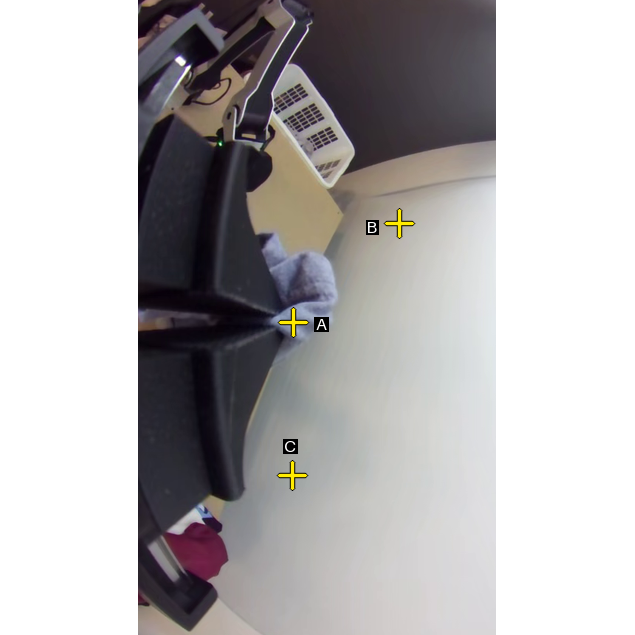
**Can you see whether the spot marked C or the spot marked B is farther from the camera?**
The spot marked B is further away.

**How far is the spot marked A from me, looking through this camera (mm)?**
95 mm.

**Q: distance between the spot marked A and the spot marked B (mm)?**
Roughly 991 mm.

